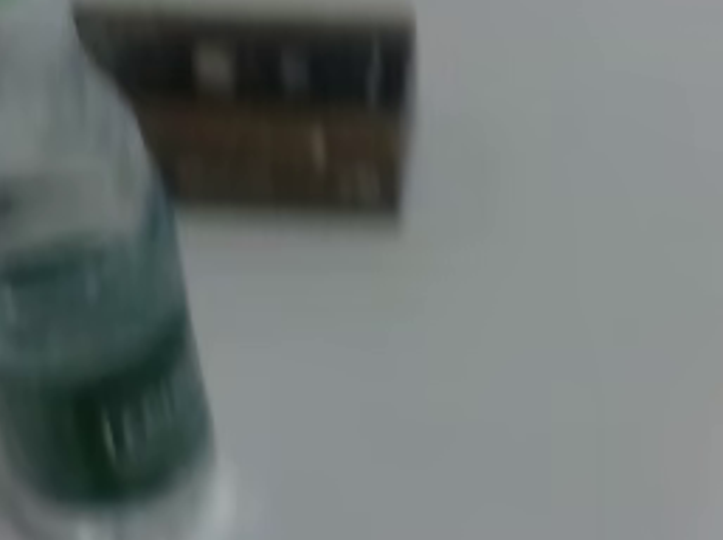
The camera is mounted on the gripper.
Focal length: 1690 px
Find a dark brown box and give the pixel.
(254, 105)
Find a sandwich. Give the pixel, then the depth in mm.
Not in the image.
